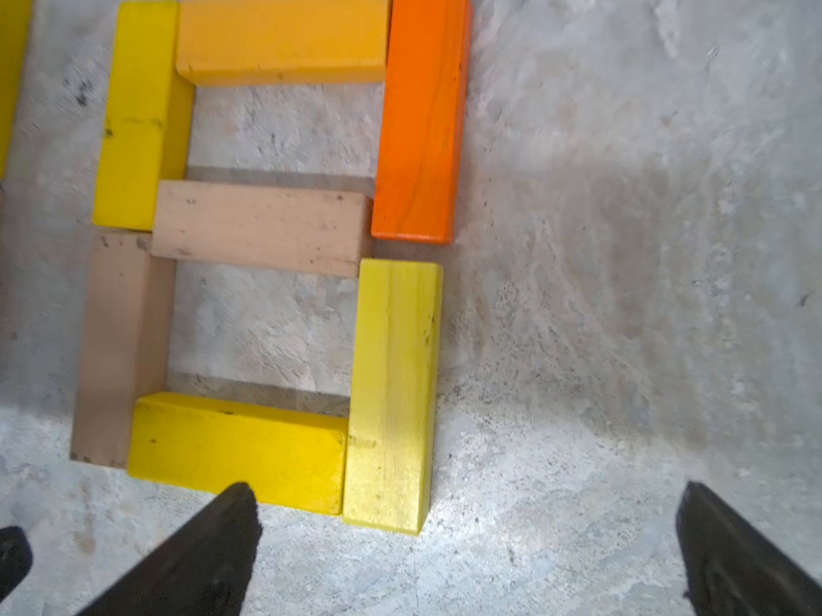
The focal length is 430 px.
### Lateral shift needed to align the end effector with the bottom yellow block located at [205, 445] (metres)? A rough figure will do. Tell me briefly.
Just about 0.10 m to the left.

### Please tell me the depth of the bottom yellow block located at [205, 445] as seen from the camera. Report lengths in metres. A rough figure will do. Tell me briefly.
Maybe 0.17 m.

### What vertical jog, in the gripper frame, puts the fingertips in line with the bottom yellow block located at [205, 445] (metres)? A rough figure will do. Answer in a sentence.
It's 0.05 m down in the gripper's frame.

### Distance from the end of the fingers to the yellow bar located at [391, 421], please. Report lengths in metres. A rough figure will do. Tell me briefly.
0.07 m in a straight line.

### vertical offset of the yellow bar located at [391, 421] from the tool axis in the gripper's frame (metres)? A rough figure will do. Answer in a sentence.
Shift 0.03 m down.

